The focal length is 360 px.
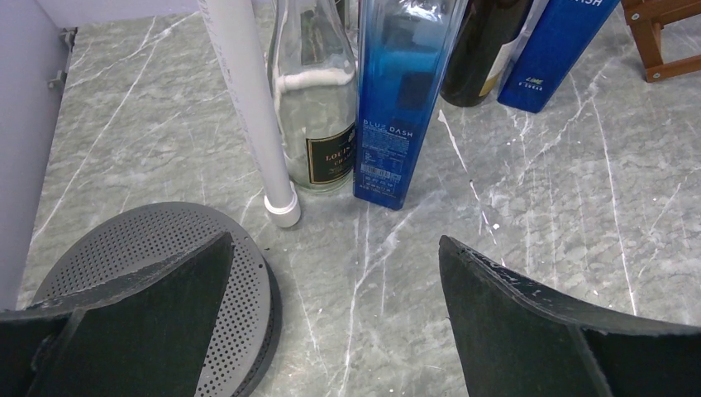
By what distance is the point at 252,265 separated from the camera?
31.2 cm

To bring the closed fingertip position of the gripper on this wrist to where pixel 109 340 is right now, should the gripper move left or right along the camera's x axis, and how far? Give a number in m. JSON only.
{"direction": "left", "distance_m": 0.044}

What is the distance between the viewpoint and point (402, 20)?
8.43 inches

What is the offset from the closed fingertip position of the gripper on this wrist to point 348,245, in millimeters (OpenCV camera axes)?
(5, 31, 244)

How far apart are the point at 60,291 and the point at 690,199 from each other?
0.671 metres

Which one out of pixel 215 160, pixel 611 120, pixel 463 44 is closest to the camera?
pixel 463 44

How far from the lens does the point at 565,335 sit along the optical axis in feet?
0.205

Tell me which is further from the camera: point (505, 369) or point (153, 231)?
point (153, 231)

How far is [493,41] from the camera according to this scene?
0.391 metres

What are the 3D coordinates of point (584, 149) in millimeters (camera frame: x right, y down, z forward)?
(303, -66, 456)

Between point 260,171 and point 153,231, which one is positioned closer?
point 260,171

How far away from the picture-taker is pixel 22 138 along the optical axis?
0.439 metres

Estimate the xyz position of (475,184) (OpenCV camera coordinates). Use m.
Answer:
(0.152, -0.020, 0.431)

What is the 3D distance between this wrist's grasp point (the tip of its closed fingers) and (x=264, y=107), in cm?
12.7

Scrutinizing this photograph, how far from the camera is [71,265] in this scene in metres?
0.311

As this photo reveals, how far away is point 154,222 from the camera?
13.00 inches

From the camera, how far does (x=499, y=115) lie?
1.576ft

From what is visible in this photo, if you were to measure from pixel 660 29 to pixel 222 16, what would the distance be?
68.1 centimetres

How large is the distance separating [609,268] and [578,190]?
9.7cm

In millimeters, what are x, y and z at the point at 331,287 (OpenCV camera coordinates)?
(-19, 90, 371)

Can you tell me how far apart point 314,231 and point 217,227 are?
0.109m

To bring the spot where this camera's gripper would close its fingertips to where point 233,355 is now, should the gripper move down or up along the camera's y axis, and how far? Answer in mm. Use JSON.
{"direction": "down", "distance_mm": 105}

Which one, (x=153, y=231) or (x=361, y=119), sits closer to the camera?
(x=361, y=119)

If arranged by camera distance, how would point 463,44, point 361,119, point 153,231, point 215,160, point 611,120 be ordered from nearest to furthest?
point 361,119
point 153,231
point 463,44
point 215,160
point 611,120

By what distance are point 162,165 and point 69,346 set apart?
1.378 ft

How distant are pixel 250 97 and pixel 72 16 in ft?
1.775

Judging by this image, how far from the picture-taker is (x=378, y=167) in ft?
1.131
